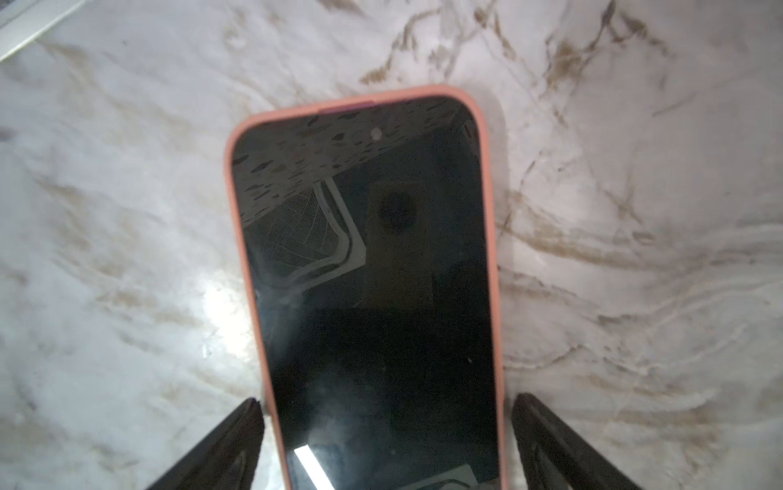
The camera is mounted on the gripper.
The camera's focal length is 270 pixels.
**Question:** What's the along-axis gap between the gripper tips and the phone at (x=360, y=184)?
**Answer:** 1.7 cm

**Question:** what sideways move puts the gripper in line with the phone at (x=360, y=184)?
**Answer:** left 0.6 cm

**Question:** In the wrist camera, up or down from the end effector centerline, how far is the phone at (x=360, y=184)?
**Answer:** up 7.0 cm

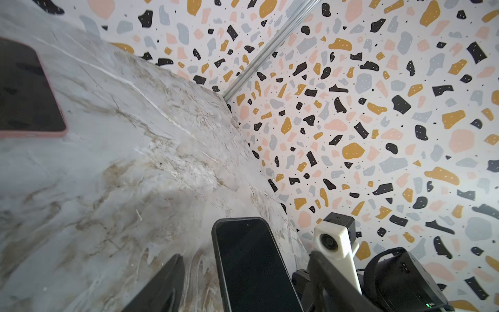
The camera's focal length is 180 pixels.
**Question:** What's the along-axis gap between the gripper tips and the phone at (x=253, y=277)?
**Answer:** 4.3 cm

**Question:** what sideways move puts the gripper in line with the phone at (x=253, y=277)?
**Answer:** right 0.9 cm

**Question:** In the wrist camera, up or down from the end effector centerline, how far is the phone at (x=253, y=277)?
**Answer:** down 7.8 cm

